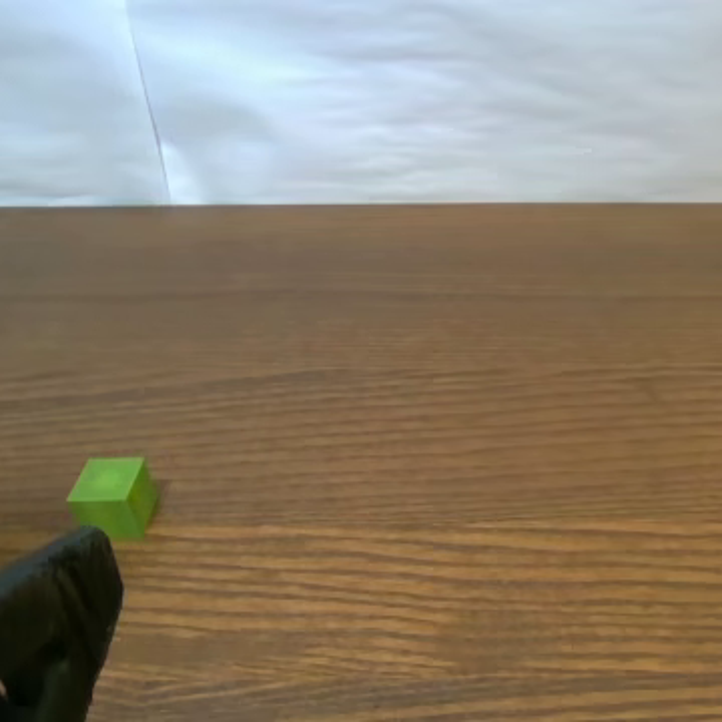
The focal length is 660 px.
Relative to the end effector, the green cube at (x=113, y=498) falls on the left.
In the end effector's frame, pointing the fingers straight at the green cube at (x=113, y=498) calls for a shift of 14.2 cm left and 11.3 cm down.
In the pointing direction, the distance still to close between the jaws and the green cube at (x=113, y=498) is 15.0 cm.
